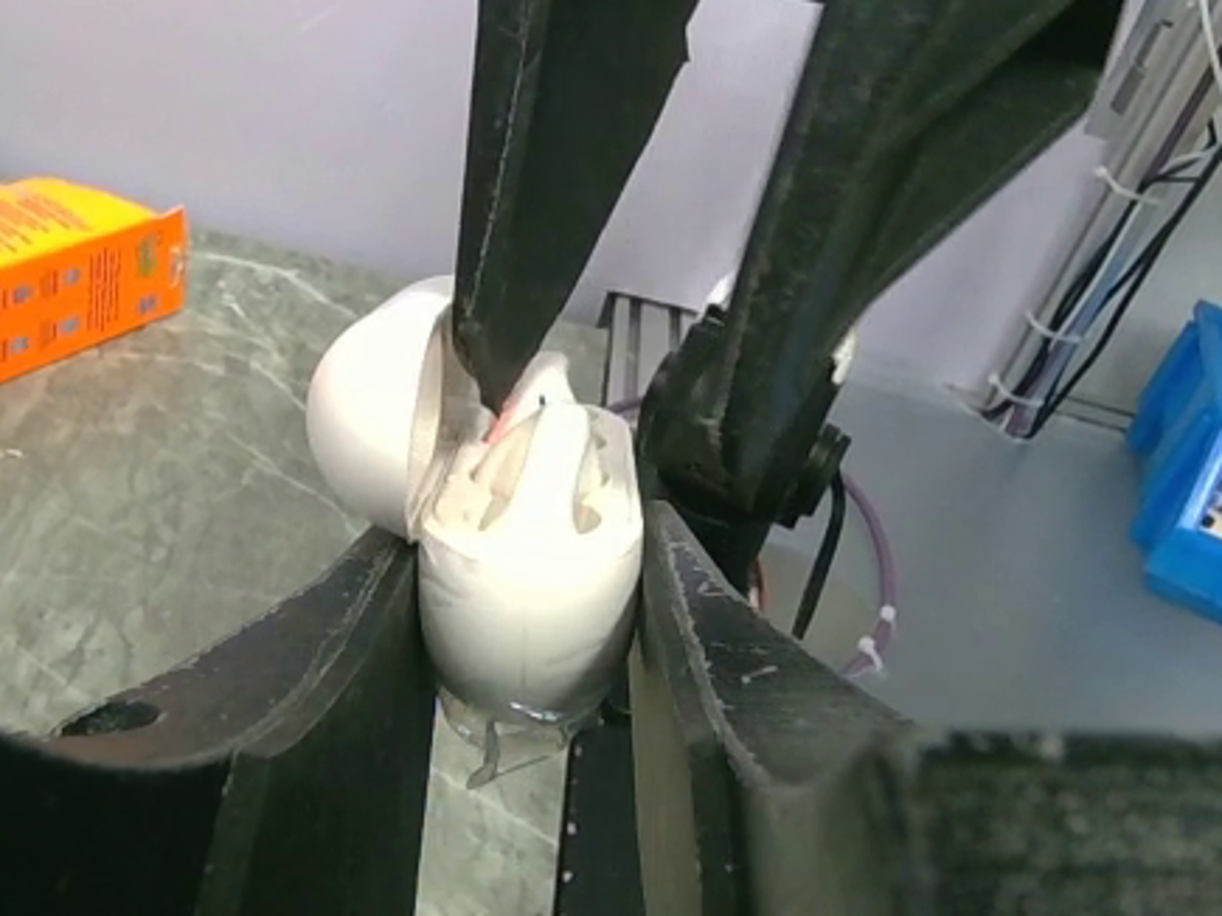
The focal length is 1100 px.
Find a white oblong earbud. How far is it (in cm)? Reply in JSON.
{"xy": [529, 524], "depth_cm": 11.1}
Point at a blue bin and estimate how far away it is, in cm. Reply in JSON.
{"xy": [1181, 450], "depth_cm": 67.9}
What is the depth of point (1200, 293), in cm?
78.7
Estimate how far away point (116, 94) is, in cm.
73.9
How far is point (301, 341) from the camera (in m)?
0.655
